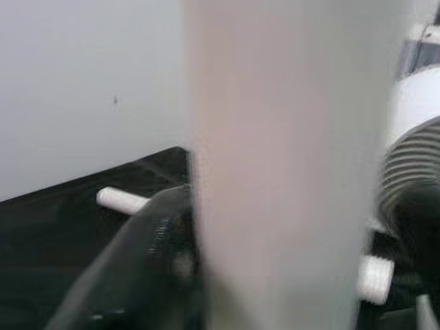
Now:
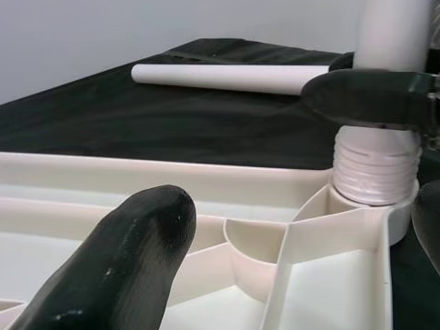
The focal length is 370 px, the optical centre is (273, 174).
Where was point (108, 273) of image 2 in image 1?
on the gripper
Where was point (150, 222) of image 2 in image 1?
on the gripper
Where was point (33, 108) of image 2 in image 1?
out of view
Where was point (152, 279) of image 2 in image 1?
on the gripper
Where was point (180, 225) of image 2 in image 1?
on the gripper
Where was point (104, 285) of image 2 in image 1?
on the gripper
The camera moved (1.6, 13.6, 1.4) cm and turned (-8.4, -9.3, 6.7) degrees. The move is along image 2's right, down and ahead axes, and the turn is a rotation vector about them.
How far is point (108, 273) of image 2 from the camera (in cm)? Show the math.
Same point in image 1: it moves with the camera, so can't triangulate
Depth by eye ~ 6.1 cm
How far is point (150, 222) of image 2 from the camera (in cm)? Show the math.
Same point in image 1: it moves with the camera, so can't triangulate
Depth by eye ~ 7.5 cm
